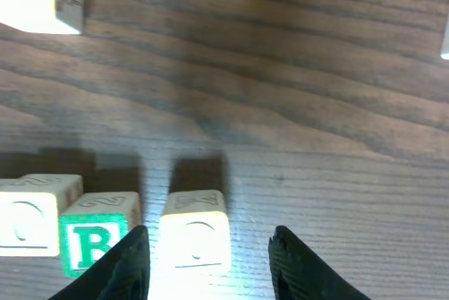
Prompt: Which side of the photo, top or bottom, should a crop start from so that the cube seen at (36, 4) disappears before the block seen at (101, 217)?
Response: top

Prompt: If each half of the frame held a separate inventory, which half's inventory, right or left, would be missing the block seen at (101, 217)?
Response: right

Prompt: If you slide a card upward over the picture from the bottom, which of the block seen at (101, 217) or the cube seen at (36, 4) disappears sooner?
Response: the block

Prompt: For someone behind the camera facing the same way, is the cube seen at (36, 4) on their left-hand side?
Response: yes

